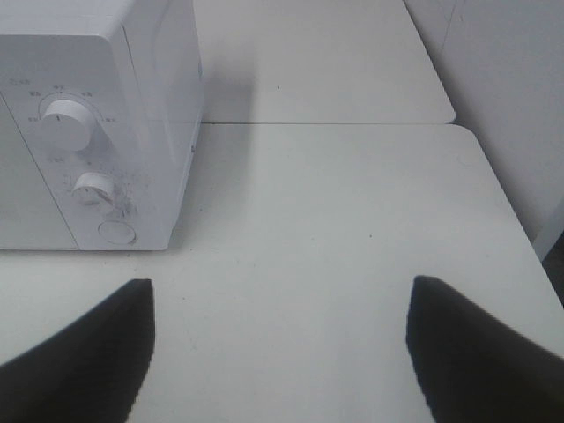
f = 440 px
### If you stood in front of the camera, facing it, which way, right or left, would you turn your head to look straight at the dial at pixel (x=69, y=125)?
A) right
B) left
A)

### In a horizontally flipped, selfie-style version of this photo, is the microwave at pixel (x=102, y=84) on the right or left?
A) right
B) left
A)

